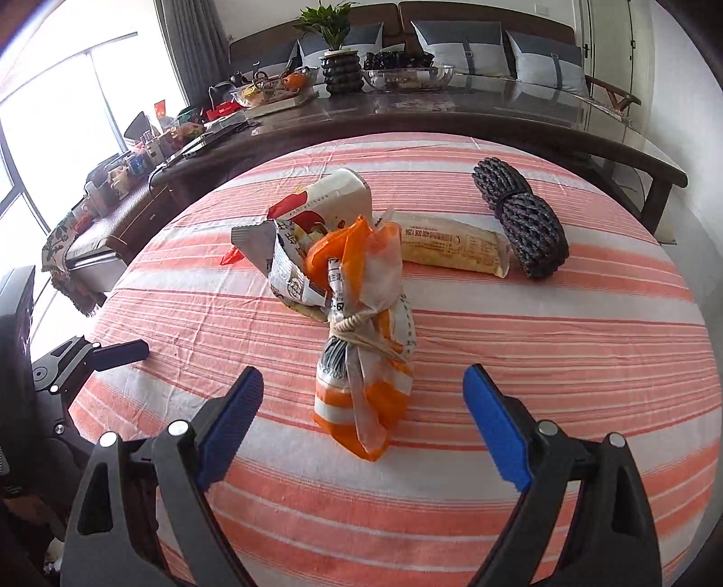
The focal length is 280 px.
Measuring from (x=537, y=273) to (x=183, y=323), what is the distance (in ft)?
0.865

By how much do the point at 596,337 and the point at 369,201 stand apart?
188mm

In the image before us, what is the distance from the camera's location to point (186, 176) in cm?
49.5

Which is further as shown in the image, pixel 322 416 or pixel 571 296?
pixel 571 296

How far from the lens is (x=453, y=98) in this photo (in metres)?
0.434

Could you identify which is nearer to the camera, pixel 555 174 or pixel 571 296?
pixel 571 296

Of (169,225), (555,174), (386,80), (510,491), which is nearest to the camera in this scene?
(510,491)

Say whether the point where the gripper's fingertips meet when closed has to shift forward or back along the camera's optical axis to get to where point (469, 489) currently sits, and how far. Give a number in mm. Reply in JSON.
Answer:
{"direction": "back", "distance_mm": 28}

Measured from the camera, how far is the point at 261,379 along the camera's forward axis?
0.110 metres

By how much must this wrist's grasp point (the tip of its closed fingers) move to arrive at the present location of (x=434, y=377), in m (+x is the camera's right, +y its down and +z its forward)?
(0.038, 0.005, 0.012)

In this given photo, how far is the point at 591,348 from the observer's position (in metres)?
0.130

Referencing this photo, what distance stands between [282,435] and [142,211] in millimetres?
833

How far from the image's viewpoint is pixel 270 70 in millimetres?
1338

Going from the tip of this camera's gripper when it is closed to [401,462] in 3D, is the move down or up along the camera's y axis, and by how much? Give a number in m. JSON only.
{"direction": "down", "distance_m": 0.041}

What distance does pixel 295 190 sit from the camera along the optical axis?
0.975 feet

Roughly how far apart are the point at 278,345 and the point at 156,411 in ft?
0.353

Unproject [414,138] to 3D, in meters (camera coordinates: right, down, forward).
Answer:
(0.079, -0.239, 0.357)

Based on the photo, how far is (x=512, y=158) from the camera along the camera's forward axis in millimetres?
296

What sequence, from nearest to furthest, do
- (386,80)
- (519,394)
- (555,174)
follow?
1. (519,394)
2. (555,174)
3. (386,80)

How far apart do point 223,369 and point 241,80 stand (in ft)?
6.192

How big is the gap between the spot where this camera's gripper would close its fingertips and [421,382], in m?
0.034

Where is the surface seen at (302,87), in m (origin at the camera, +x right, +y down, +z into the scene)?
(-0.148, -0.537, 0.540)

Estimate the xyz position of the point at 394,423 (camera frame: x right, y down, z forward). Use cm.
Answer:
(1.6, 5.7, 11.8)

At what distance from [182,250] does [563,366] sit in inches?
14.29

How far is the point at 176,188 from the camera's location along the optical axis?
21.57 inches

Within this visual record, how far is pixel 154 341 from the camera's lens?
0.186m

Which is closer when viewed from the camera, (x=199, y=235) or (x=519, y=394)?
(x=519, y=394)
